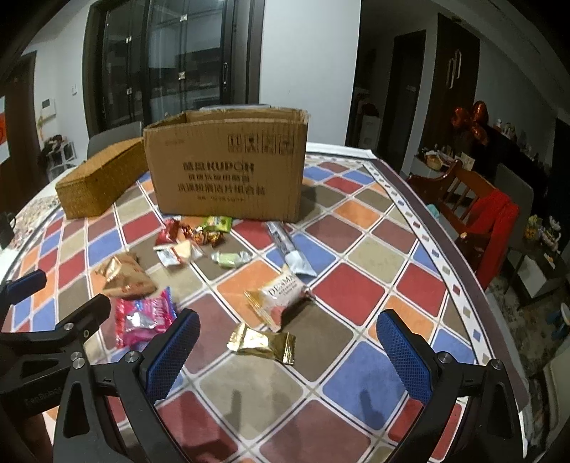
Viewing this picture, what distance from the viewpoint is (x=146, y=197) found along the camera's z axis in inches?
15.06

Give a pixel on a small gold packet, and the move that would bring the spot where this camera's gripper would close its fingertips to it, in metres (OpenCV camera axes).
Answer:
(263, 343), offset (-0.023, 0.051, 0.053)

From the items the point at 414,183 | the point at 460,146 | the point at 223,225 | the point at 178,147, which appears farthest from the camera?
the point at 460,146

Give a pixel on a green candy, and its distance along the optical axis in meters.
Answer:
(229, 258), 0.258 meters

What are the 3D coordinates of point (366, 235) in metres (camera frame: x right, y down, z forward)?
(0.120, -0.016, 0.324)

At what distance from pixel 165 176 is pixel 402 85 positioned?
132.72 inches

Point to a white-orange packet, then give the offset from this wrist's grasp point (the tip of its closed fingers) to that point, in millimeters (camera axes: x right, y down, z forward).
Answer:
[278,299], offset (-10, 14, 71)

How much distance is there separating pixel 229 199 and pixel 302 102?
1.246 metres

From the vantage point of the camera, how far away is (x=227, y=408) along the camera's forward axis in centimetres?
14.0

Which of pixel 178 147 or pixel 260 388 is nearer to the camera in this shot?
pixel 260 388

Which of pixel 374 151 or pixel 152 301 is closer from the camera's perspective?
pixel 152 301

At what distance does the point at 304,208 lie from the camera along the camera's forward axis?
14.43 inches

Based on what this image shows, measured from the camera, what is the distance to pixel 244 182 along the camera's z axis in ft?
0.935

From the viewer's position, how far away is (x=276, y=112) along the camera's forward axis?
33.9 cm

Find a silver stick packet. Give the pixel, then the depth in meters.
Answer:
(290, 247), 0.268 meters

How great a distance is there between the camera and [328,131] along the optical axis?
4.355ft

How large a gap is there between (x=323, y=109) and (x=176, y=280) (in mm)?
1405

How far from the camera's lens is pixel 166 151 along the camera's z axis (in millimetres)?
252

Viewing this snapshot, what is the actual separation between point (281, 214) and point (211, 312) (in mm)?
173

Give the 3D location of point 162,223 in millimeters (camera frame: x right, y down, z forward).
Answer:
(-208, -37, 320)

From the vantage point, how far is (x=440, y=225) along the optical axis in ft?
1.181
